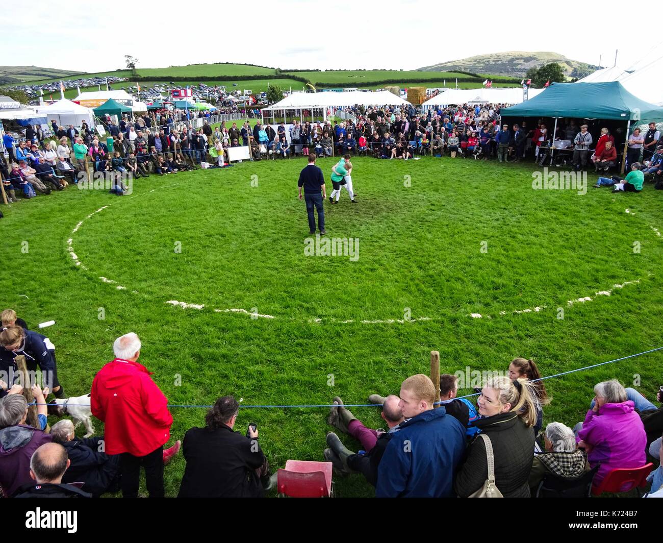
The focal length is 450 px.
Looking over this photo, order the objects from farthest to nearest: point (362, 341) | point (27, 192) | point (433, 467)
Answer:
1. point (27, 192)
2. point (362, 341)
3. point (433, 467)

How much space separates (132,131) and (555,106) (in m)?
22.6

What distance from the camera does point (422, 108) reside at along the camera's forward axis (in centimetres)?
3912

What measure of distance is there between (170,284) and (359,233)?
4.85 meters

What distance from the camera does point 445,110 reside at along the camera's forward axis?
1232 inches

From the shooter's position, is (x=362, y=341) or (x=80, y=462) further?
(x=362, y=341)

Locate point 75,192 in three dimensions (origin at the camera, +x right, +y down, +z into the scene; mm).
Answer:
(-9547, -2941, 16641)

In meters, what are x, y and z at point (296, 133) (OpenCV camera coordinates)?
(-1.79, -7.02, 22.78)

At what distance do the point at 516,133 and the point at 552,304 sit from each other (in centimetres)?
1399

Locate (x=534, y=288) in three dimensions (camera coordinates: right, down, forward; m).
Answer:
(3.76, 0.32, 8.27)

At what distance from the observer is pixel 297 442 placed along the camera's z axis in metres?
5.08

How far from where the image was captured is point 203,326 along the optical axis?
745 cm

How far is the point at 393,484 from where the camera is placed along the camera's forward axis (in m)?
3.10

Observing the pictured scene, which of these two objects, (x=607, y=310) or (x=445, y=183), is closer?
(x=607, y=310)

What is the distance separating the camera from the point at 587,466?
3.91 m

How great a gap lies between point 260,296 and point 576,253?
6.81m

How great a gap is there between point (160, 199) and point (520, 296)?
39.8 feet

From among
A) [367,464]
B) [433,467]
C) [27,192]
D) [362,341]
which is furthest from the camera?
[27,192]

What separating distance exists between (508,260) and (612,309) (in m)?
2.29

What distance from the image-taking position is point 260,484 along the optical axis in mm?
4027

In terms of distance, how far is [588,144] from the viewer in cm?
1700

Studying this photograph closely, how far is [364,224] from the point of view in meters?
12.2
